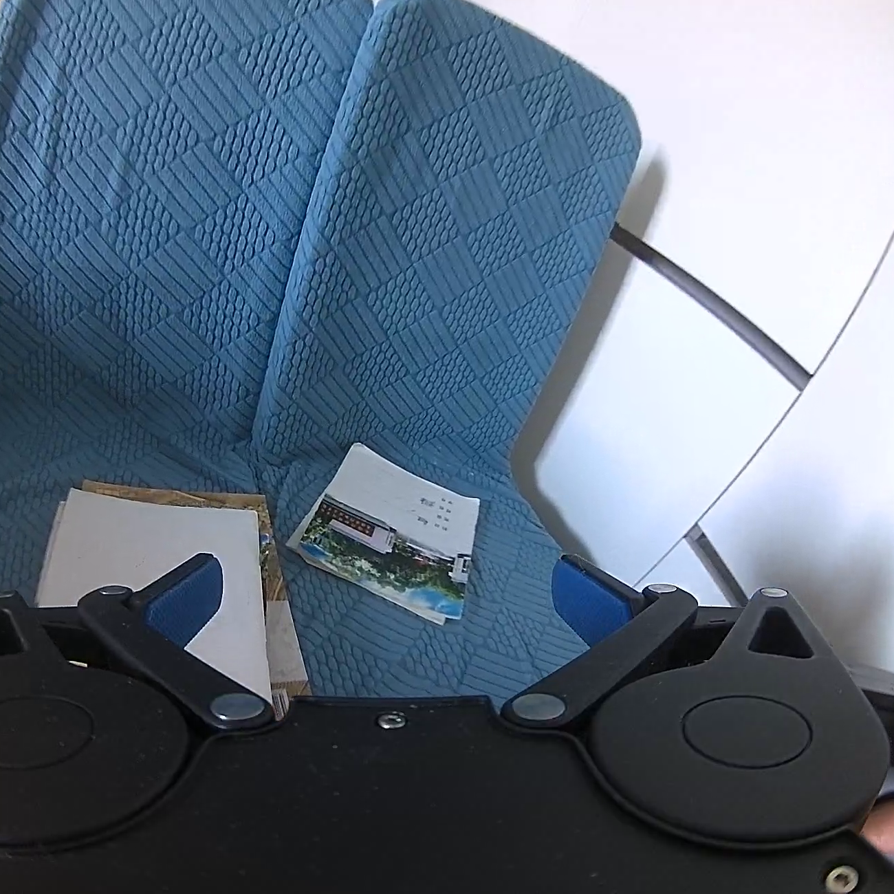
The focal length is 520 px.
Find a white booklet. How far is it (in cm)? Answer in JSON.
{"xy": [390, 532], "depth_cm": 54.3}
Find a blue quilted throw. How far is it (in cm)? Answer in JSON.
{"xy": [253, 237], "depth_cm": 44.9}
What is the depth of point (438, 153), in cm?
43.2
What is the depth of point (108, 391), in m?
0.498
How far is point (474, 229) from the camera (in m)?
0.495
